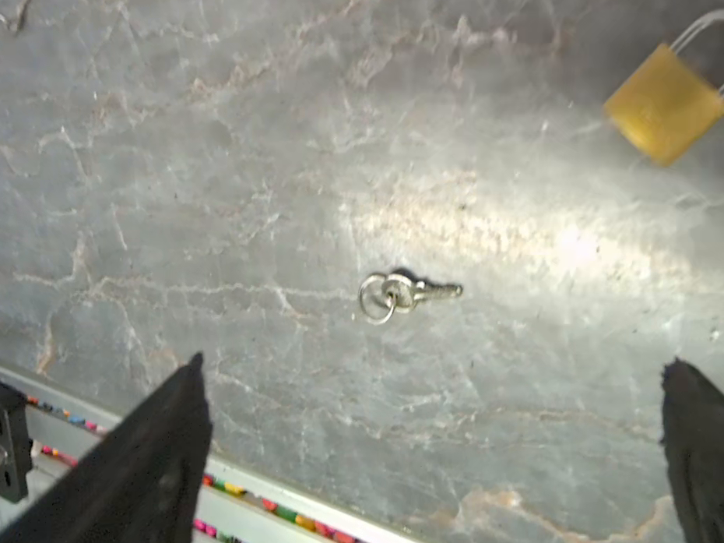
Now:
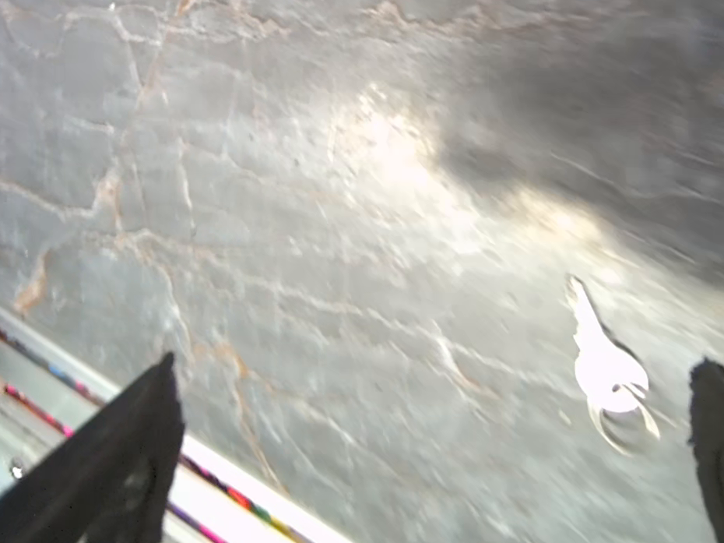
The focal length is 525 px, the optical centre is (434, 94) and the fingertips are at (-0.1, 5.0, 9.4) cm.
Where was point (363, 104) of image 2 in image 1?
[200, 144]
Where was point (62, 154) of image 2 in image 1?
[50, 240]
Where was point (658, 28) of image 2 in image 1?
[319, 51]
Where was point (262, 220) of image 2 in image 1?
[166, 242]
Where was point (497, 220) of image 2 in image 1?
[282, 193]
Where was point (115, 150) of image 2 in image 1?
[79, 225]
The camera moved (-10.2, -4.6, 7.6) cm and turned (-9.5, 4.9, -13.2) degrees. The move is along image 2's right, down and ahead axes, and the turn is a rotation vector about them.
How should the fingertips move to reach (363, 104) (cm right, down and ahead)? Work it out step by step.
Same point in image 1: (200, 144)
Lens distortion: small
Without the rotation = (200, 144) rotated by (9.5, -4.9, 13.2) degrees = (147, -5)
Disparity in x = 147 - 363 = -216 px
Pixels from centre = 147 - 434 = -287 px
Depth = (focal length * move right - pixels from centre * move ahead) / disparity = (525 * (-10.2) - (-287) * 7.6) / (-216) = (-5355 - (-2181.2)) / (-216) = -3173.8 / (-216) = 14.7 cm
Right of the camera = (x - centre x) * depth / focal length = (363 - 434) * 14.7 / 525 = -2.0 cm
Down from the camera = (y - centre y) * depth / focal length = (104 - 94) * 14.7 / 525 = 0.3 cm
Offset = (right, down, depth) - fingertips = (-2.0, 0.3, 14.7) - (-0.1, 5.0, 9.4) = (-1.9, -4.7, 5.3) cm
Between the fingers? no
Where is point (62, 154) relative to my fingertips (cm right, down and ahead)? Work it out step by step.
Same point in image 1: (50, 240)
Lens distortion: small, but non-square pixels can throw off triangulation
Estimated depth: about 20.2 cm
Right of the camera = (x - centre x) * depth / focal length = (62 - 434) * 20.2 / 525 = -14.3 cm
Down from the camera = (y - centre y) * depth / focal length = (154 - 94) * 20.2 / 525 = 2.3 cm
Offset = (right, down, depth) - fingertips = (-14.3, 2.3, 20.2) - (-0.1, 5.0, 9.4) = (-14.2, -2.7, 10.8) cm
Between the fingers? no
